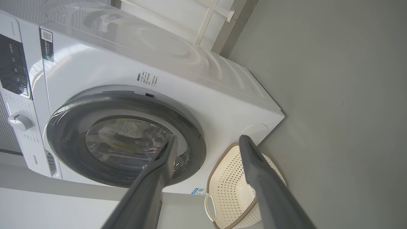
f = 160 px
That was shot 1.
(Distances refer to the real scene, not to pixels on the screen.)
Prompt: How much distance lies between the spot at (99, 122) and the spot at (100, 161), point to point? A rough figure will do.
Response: about 20 centimeters

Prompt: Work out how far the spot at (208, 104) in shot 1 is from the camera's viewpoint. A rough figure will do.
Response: about 42 centimeters

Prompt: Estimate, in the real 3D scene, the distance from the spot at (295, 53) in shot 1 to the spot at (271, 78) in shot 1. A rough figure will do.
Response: about 12 centimeters

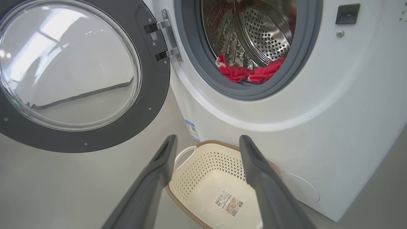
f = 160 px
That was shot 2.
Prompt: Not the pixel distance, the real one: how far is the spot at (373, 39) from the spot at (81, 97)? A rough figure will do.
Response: about 55 centimeters

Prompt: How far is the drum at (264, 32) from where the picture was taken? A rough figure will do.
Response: about 54 centimeters

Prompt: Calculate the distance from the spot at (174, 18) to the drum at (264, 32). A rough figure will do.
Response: about 33 centimeters

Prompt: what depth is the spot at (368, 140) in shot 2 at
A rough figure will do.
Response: about 21 centimeters

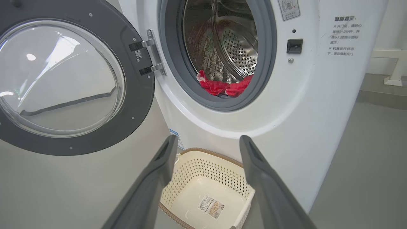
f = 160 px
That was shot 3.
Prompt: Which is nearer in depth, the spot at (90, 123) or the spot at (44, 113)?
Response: the spot at (44, 113)

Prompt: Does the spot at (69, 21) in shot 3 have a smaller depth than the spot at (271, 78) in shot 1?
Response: yep

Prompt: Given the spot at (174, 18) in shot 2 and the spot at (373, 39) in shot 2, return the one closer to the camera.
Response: the spot at (373, 39) in shot 2

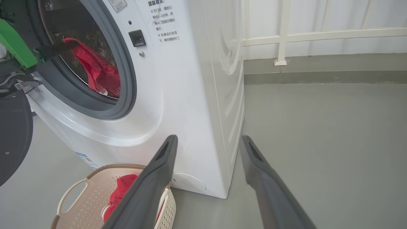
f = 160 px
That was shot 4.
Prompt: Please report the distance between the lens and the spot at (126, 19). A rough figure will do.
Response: about 21 centimeters

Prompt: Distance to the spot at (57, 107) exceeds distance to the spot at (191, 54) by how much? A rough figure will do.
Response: about 22 centimeters

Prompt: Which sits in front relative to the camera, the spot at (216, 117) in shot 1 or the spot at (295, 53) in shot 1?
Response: the spot at (216, 117) in shot 1

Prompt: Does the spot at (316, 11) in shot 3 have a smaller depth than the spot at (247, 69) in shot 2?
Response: yep

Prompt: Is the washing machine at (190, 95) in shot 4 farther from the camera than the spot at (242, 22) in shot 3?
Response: nope

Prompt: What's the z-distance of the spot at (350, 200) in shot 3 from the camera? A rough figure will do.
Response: about 40 centimeters

